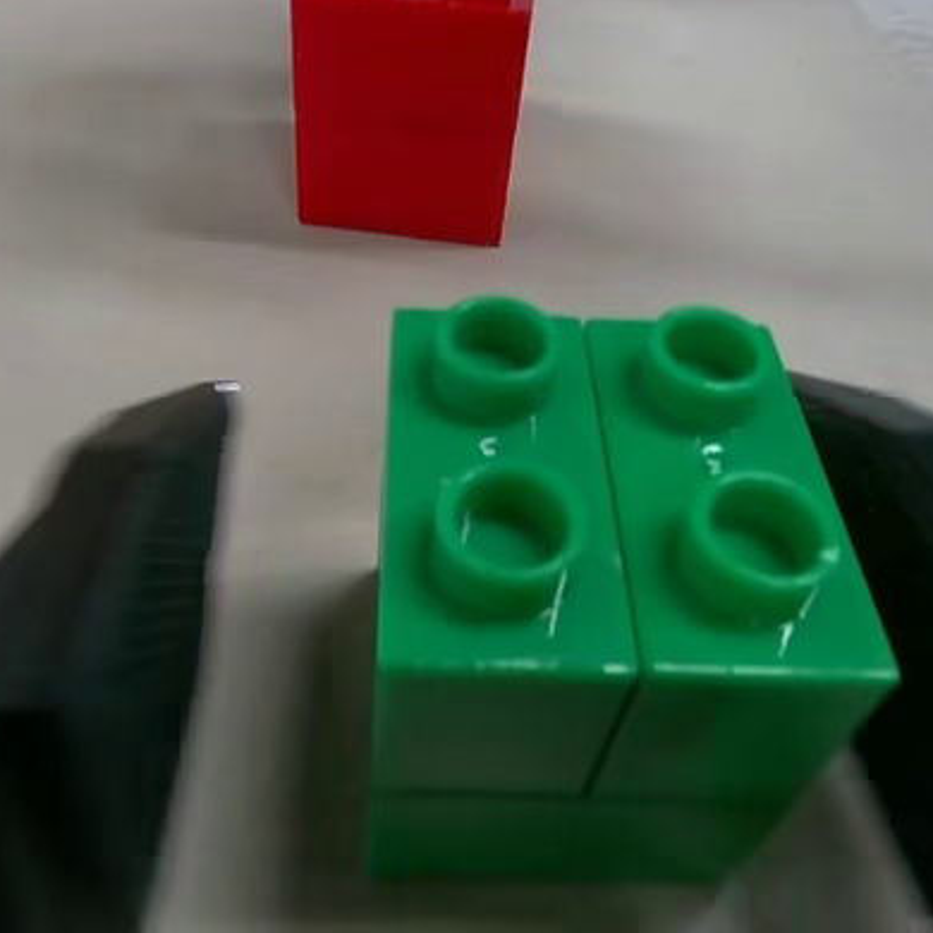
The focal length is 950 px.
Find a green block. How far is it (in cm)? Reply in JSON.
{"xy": [508, 656], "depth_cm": 6.0}
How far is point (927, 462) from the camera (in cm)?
7.9
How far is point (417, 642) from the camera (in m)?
0.061
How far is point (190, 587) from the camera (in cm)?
8.2
